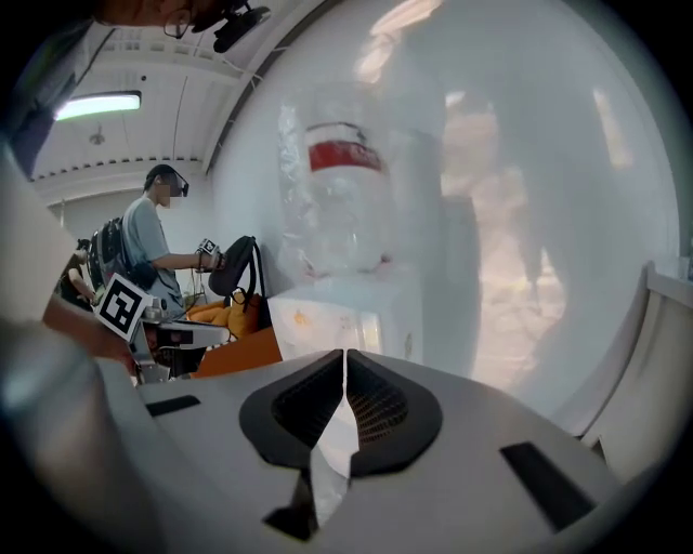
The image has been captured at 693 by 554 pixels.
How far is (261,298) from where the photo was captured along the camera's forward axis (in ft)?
3.962

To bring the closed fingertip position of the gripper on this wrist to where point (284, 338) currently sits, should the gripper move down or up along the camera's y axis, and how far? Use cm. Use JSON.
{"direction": "down", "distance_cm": 9.1}

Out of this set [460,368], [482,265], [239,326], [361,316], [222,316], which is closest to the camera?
[361,316]

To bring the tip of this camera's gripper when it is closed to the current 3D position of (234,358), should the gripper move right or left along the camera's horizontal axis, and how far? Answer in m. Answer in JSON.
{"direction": "left", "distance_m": 0.588}

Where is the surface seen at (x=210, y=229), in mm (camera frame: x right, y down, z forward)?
(-2273, -726, 2205)

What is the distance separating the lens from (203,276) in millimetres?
2069

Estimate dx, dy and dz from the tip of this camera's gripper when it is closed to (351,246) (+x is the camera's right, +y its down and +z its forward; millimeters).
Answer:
(13, -105, 200)

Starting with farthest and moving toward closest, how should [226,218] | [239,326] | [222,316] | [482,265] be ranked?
1. [226,218]
2. [222,316]
3. [239,326]
4. [482,265]

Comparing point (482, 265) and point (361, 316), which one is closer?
point (361, 316)

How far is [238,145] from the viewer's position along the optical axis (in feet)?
4.202

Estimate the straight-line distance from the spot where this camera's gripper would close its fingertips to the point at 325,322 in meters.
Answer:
0.149

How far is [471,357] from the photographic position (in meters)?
0.413

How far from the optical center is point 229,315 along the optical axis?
1.346 m

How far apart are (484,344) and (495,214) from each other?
375 millimetres

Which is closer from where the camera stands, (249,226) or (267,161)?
(267,161)

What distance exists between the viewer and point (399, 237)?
49.9 centimetres

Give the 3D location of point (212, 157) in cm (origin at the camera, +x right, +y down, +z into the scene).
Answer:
(-217.6, -187.5, 185.6)

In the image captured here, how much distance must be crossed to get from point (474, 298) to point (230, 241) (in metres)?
2.231

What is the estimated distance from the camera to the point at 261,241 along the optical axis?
117.4cm

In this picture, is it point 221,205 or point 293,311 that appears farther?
point 221,205

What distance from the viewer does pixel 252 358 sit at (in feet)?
2.538

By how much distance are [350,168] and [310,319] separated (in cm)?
27.8

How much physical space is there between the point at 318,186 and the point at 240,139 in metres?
1.890

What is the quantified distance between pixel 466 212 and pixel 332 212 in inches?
14.49

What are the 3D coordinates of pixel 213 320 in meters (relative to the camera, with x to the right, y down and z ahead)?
(-1.295, 0.456, 1.295)

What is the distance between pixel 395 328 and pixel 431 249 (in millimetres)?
311

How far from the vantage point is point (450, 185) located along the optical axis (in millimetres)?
389
